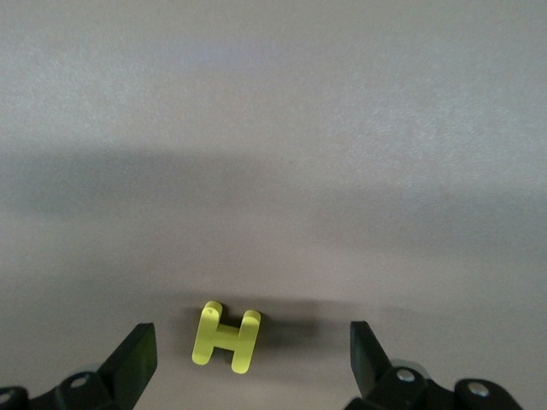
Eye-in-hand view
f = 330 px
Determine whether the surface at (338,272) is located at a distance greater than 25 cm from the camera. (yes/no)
no
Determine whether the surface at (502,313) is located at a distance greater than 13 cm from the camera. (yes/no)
yes
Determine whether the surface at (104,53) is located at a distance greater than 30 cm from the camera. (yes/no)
no
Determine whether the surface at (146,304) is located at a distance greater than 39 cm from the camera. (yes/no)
no
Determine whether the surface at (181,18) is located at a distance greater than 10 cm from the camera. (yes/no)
yes
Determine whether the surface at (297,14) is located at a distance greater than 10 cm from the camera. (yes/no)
yes
